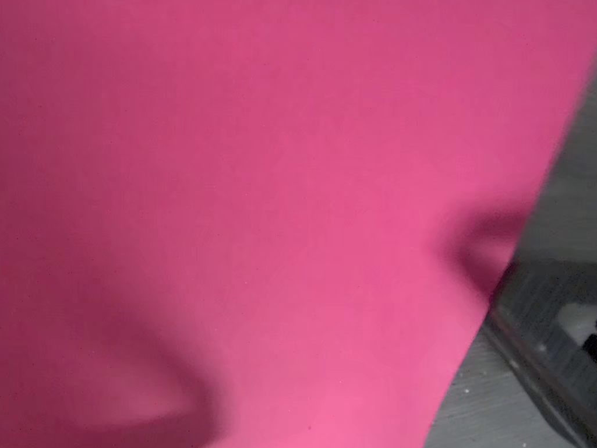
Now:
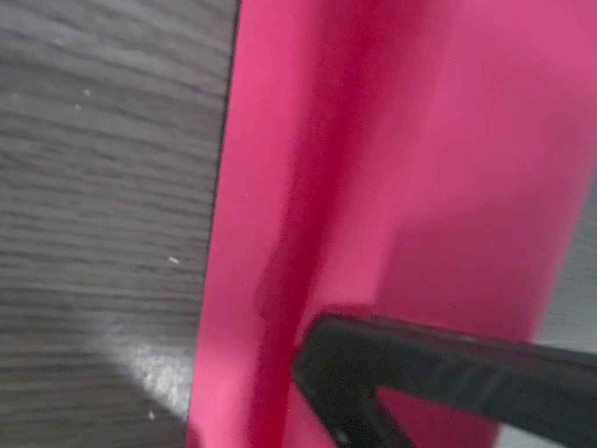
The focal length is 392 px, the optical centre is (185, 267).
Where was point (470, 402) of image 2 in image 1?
moved
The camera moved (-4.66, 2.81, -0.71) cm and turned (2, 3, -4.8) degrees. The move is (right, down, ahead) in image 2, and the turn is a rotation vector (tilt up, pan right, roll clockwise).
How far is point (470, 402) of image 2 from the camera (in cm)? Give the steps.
Match in image 1: it moved, so can't triangulate
Depth ~ 6.2 cm
